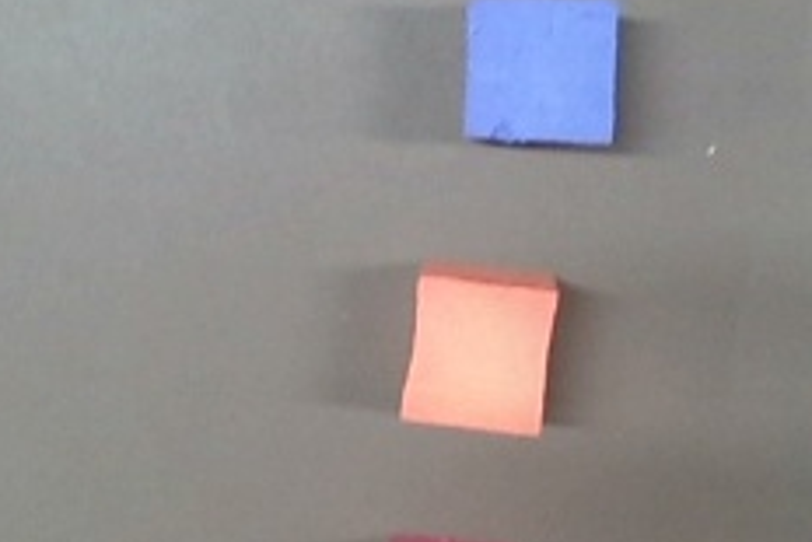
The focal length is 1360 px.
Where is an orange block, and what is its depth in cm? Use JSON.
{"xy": [481, 319], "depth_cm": 57.1}
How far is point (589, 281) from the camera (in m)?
0.623
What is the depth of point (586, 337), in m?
0.626
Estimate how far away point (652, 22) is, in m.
0.606
